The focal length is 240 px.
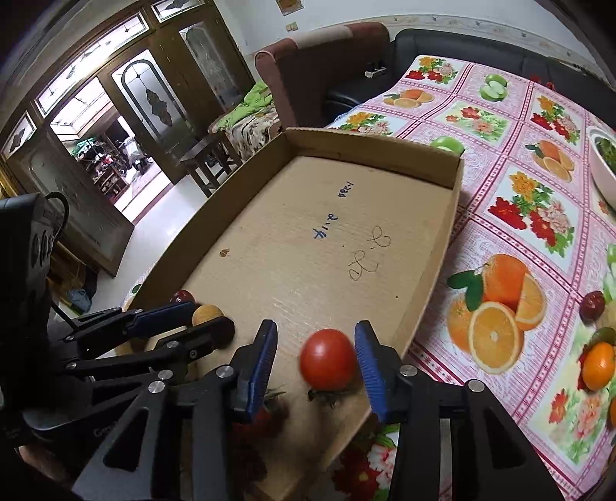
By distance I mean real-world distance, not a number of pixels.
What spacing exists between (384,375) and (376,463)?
0.271 ft

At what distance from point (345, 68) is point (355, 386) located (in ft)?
5.09

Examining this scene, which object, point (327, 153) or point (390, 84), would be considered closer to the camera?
point (327, 153)

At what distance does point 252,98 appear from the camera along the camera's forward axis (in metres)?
1.80

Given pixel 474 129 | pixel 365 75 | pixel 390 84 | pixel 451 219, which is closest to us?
pixel 451 219

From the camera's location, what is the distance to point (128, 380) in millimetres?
65

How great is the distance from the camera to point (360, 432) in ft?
0.38

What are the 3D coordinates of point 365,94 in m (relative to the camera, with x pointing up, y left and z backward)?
(0.894, -0.268, -0.985)

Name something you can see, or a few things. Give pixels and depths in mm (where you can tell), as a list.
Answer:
- strawberry (266, 416): 115 mm
- red tomato (328, 359): 115 mm
- dark plum (592, 306)
- shallow cardboard box (443, 239)

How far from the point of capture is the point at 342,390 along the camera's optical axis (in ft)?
0.42

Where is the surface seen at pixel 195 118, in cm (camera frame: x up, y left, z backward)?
(181.4, 147.6, -224.8)

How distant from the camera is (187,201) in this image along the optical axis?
2075mm

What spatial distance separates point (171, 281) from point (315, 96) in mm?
1307

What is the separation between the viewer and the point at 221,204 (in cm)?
22.9

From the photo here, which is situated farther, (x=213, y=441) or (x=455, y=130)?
(x=455, y=130)

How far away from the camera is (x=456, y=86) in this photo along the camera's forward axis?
0.27m

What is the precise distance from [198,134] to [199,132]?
2.6cm

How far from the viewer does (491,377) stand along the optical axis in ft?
0.35
